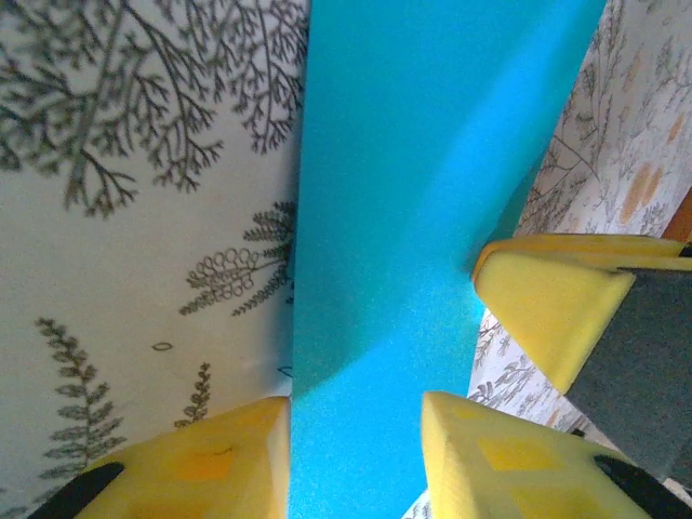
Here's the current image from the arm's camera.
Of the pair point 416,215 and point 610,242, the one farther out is point 610,242.
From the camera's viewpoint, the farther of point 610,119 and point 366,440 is point 610,119.
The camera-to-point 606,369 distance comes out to 0.105 m.
